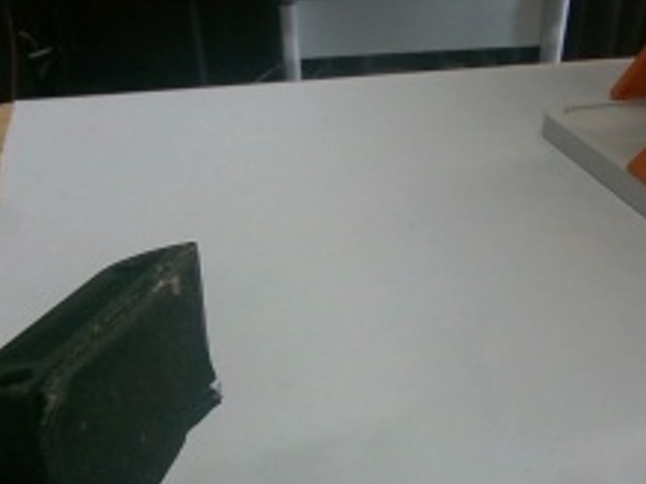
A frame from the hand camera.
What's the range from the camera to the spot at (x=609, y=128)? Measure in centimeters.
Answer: 30.6
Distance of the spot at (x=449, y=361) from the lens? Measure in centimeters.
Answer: 18.7
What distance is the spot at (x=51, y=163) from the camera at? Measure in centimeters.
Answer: 31.9
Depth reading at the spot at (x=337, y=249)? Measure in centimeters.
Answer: 24.3
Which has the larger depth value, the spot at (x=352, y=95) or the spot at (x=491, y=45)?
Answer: spot at (x=491, y=45)
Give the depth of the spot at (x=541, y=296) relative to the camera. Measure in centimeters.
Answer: 21.0
